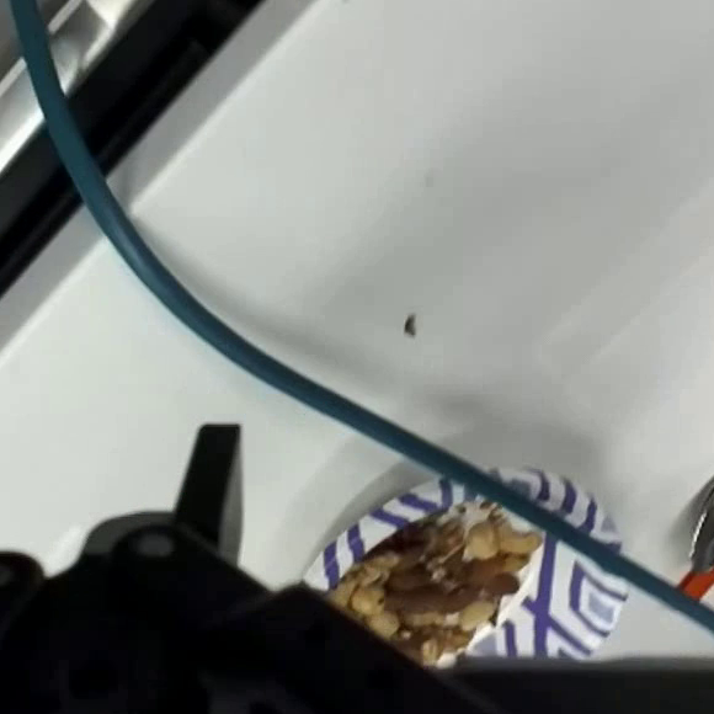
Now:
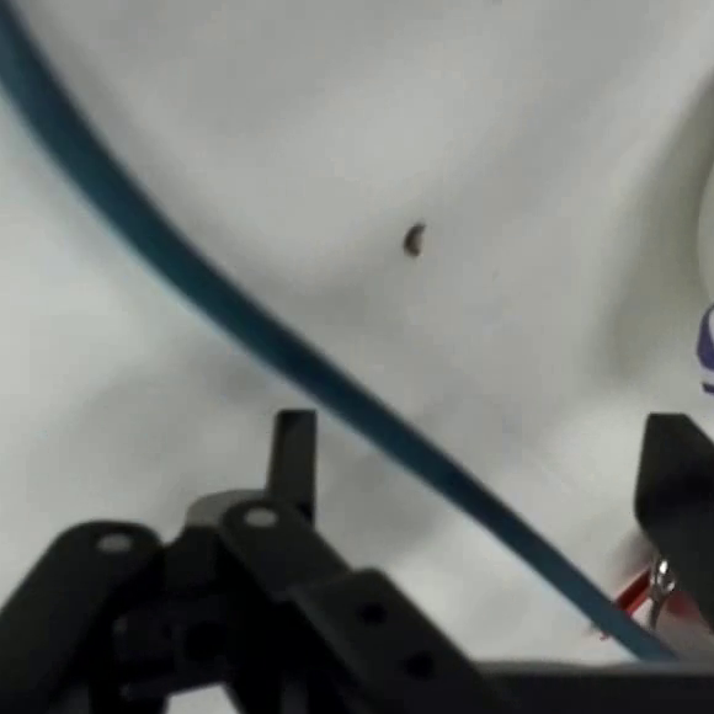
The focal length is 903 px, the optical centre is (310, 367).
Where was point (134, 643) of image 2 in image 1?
on the gripper
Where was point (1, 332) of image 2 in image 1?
[161, 409]
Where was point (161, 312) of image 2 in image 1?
[252, 388]
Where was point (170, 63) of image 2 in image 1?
[229, 255]
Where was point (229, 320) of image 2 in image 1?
[285, 390]
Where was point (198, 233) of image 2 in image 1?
[265, 341]
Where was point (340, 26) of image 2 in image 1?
[326, 216]
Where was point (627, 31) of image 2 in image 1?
[532, 175]
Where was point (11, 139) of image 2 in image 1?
[152, 308]
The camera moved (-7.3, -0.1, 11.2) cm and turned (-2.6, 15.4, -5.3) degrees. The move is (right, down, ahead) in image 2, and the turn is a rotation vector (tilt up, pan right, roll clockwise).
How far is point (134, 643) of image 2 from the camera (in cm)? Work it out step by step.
In image 1: it moves with the camera, so can't triangulate
Depth by eye ≈ 11.0 cm
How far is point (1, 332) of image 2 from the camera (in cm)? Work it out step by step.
In image 1: (161, 409)
Lens distortion: small
Without the rotation = (161, 409) rotated by (2.6, -15.4, 5.3) degrees = (-108, 343)
Shift in x = -108 - 1 = -109 px
Pixels from centre = -108 - 310 = -418 px
Depth = (focal length × move right - pixels from centre × move ahead) / shift = (903 × (-7.3) - (-418) × 11.2) / (-109) = (-6591.9 - (-4681.6)) / (-109) = -1910.3 / (-109) = 17.5 cm
